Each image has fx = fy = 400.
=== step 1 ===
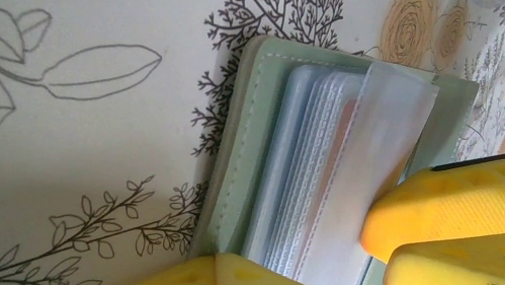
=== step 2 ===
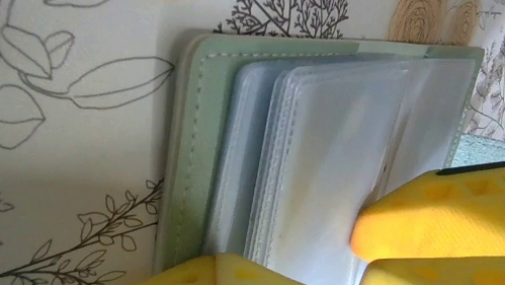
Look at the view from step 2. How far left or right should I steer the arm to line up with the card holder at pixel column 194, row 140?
left: 0.5 cm
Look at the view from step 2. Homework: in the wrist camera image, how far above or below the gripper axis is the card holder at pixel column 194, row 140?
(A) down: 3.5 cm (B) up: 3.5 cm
(B)
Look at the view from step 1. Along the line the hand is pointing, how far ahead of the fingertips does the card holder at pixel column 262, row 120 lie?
0.8 cm
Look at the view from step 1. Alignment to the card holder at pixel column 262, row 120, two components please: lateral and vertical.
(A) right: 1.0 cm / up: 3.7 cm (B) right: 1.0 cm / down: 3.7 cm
(A)
